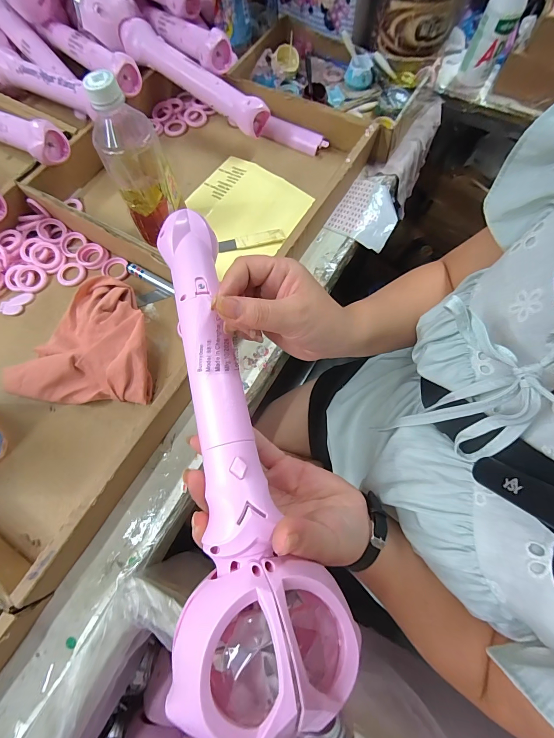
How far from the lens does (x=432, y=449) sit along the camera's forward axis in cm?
25.2

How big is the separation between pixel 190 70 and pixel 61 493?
601mm

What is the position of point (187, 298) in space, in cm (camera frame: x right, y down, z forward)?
(-6.9, -5.4, 24.0)

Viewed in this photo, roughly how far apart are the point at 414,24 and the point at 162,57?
390mm

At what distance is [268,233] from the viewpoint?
1.456 ft

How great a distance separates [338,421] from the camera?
1.375 feet

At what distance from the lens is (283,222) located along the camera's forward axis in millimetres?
451

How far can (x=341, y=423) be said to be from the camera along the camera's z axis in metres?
0.416

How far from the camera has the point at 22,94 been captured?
20.23 inches

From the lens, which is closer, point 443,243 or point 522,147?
point 522,147

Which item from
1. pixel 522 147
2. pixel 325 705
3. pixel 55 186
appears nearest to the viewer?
pixel 325 705

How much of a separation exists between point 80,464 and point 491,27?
0.829m

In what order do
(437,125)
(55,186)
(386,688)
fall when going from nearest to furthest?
(386,688), (55,186), (437,125)

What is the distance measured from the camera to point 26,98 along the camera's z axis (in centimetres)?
51.9

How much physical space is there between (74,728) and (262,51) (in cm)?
87.7

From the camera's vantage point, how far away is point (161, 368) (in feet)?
1.248

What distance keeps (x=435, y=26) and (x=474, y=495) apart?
684 mm

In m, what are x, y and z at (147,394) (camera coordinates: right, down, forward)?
(-0.150, 0.029, 0.359)

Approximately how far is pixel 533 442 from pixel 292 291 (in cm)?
17.8

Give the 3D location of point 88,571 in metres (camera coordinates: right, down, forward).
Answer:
(-0.188, 0.201, 0.310)

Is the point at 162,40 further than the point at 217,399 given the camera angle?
Yes

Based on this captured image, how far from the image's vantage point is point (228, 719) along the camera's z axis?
5.63 inches

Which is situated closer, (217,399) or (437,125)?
(217,399)
